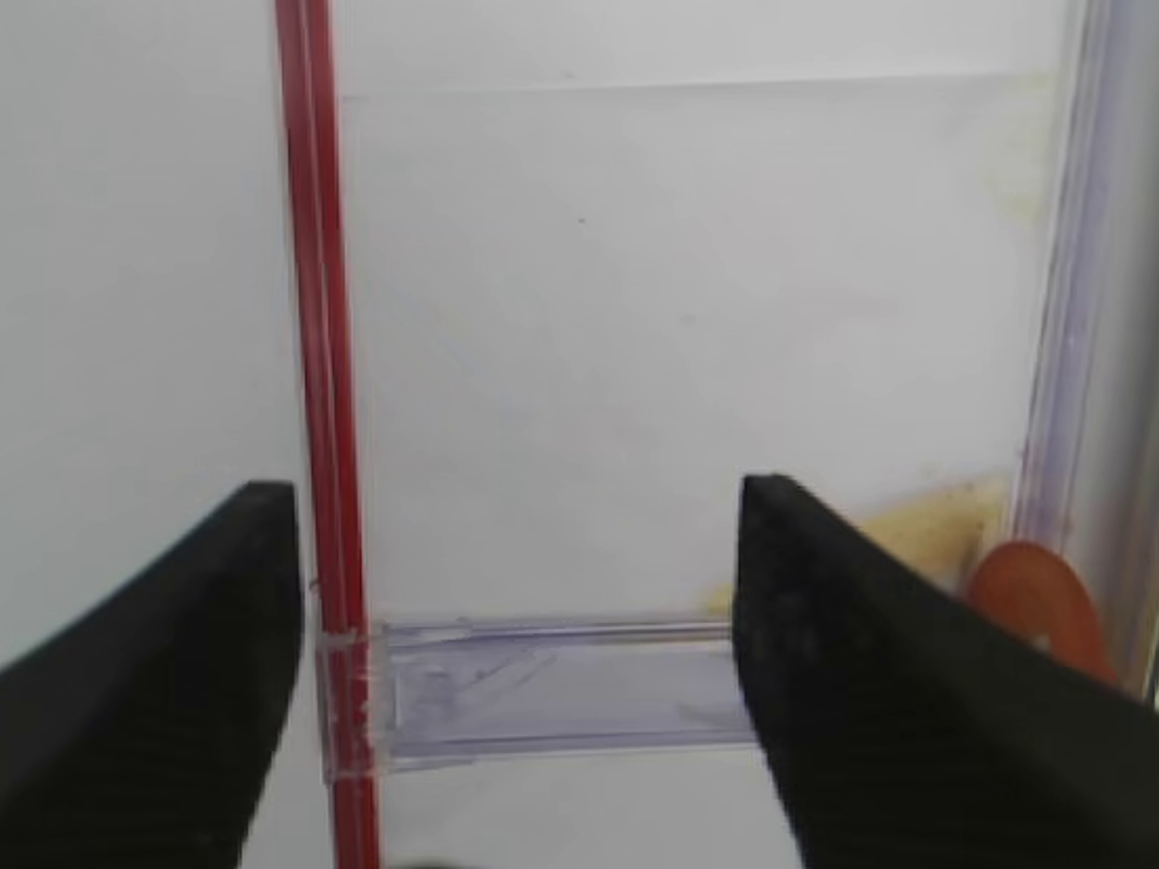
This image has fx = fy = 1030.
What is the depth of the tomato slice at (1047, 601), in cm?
22.9
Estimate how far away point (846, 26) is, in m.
0.212
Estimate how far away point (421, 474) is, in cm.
23.8
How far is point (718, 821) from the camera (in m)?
0.271
